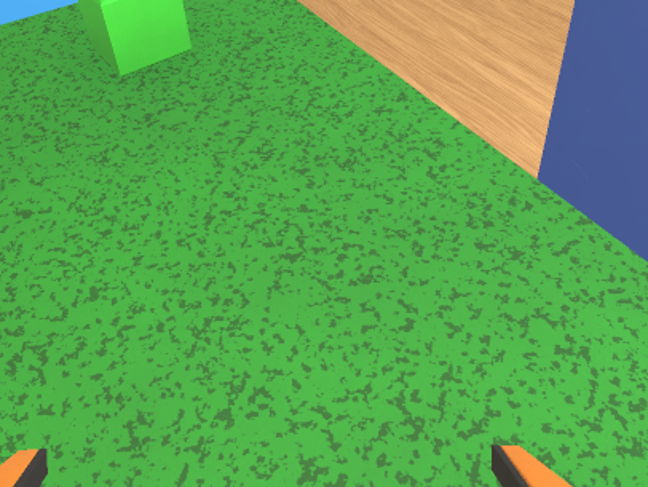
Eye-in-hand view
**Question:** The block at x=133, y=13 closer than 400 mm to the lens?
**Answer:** Yep.

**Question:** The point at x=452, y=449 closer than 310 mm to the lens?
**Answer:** Yep.

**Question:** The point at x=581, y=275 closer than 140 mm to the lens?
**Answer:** Nope.

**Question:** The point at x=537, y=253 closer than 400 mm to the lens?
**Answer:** Yep.

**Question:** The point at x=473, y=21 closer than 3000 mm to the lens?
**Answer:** Yep.

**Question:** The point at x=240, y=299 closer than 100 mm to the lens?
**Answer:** Nope.

